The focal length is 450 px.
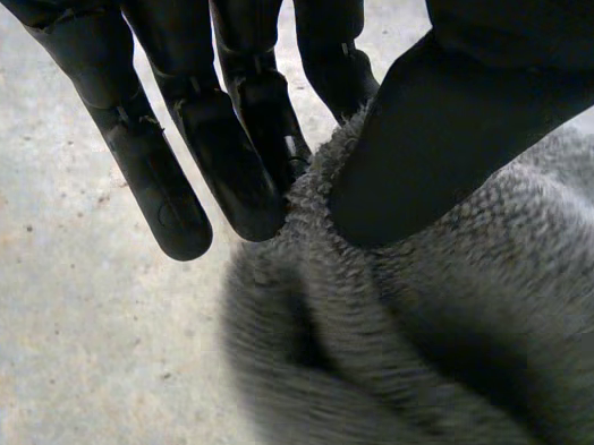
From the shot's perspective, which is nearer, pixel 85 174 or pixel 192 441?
pixel 192 441

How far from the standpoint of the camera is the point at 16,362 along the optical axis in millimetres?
528

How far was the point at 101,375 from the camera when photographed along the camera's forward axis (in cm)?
53.5

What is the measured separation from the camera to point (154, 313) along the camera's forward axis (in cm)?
58.5

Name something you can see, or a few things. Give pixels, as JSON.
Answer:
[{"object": "towel", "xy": [480, 357]}]

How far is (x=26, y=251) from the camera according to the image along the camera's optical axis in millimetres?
604

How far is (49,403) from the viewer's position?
511 mm

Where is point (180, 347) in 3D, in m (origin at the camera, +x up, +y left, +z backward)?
(-0.160, 0.149, -0.568)

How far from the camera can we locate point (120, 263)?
2.014 feet

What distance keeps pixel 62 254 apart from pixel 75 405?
0.671 feet

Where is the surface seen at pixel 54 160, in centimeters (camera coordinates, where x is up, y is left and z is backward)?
(9.4, 36.5, -68.4)

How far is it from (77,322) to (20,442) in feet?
0.471

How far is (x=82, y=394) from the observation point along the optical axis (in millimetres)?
521

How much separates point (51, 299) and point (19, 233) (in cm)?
11.4

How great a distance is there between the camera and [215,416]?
53.2 cm

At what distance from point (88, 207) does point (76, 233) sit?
4.5cm
